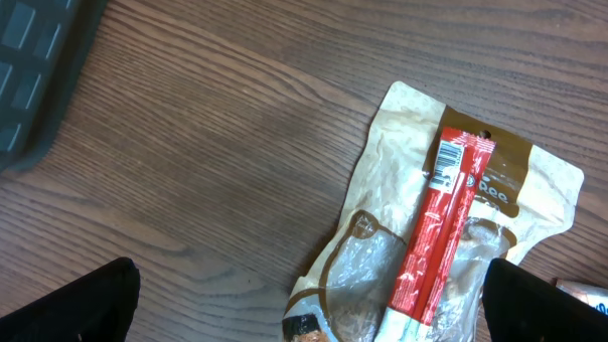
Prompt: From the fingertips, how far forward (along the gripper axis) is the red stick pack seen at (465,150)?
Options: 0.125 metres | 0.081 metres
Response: 0.125 metres

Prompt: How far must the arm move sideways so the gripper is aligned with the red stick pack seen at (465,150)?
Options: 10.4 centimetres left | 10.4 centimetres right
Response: 10.4 centimetres right

